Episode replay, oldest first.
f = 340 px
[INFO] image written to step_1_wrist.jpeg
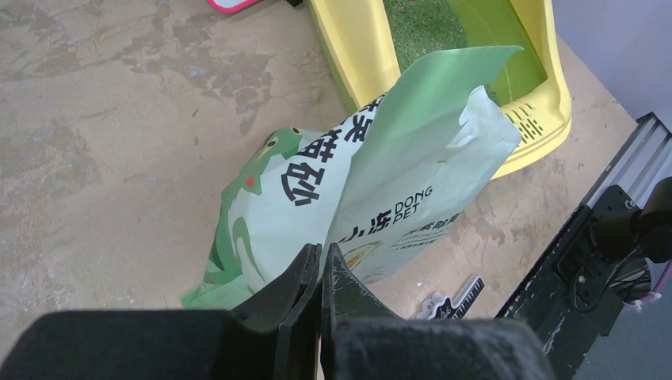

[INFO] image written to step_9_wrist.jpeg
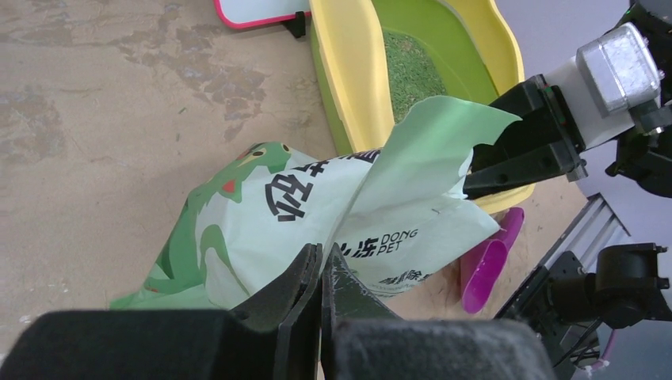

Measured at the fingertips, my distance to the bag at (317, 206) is 2.2 inches.
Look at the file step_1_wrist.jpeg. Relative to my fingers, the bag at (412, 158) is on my right.
